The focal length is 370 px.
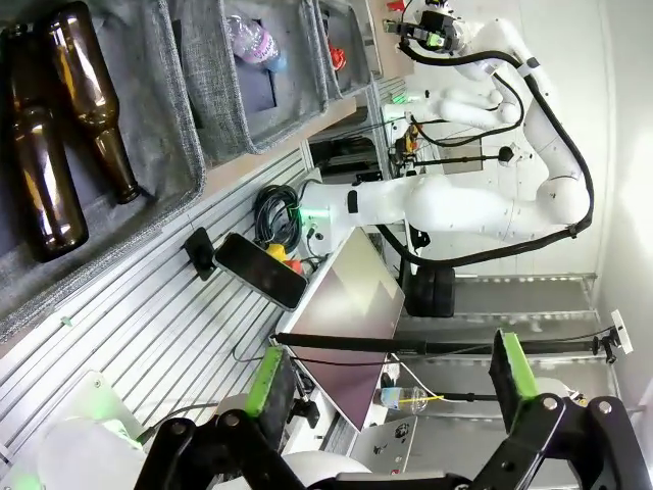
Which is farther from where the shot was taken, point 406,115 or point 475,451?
point 475,451

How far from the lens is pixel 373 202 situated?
90.1cm

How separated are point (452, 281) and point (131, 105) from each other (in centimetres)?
280.0

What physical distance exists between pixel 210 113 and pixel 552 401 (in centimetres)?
38.6

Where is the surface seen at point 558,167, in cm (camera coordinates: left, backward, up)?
(-50.7, -68.7, 18.1)

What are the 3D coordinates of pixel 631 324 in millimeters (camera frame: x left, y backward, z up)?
(-2844, -2573, -687)

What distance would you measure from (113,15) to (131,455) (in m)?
0.475

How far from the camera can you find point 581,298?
128.04 inches

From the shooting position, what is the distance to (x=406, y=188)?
2.883ft

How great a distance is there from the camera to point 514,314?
332.6 cm

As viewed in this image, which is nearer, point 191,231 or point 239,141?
point 239,141

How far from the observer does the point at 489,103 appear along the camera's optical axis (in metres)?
1.797

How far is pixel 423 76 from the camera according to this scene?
3.136 metres

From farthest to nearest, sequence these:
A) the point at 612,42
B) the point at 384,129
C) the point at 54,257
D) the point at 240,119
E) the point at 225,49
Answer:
the point at 612,42 → the point at 384,129 → the point at 240,119 → the point at 225,49 → the point at 54,257

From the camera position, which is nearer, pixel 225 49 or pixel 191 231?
pixel 225 49

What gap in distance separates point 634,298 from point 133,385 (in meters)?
3.733

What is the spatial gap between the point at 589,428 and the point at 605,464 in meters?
0.016

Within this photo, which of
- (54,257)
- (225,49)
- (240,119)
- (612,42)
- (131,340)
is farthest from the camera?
(612,42)

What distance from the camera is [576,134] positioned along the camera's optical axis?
2.825m

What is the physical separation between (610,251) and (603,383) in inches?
53.77

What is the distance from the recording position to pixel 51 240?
0.220 m

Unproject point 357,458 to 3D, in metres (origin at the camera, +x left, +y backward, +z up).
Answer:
(-0.084, -0.902, -0.570)

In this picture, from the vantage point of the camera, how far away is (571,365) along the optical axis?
8.731 ft
